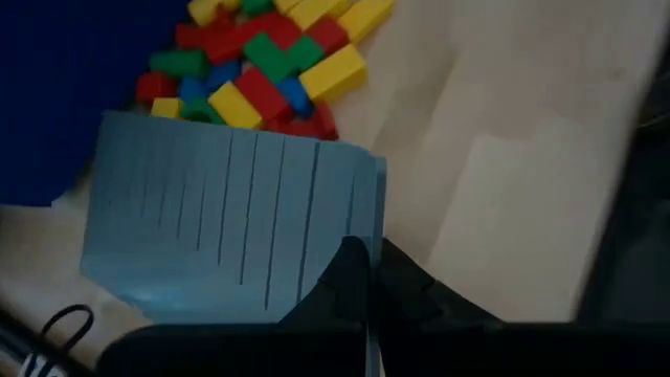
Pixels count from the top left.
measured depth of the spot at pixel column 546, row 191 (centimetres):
30.0
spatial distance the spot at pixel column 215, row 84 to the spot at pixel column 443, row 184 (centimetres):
25.7
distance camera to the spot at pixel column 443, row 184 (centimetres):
31.6
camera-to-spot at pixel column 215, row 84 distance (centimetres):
36.0
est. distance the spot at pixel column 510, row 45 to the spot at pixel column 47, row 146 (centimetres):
46.4
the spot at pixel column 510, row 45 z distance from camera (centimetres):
33.1
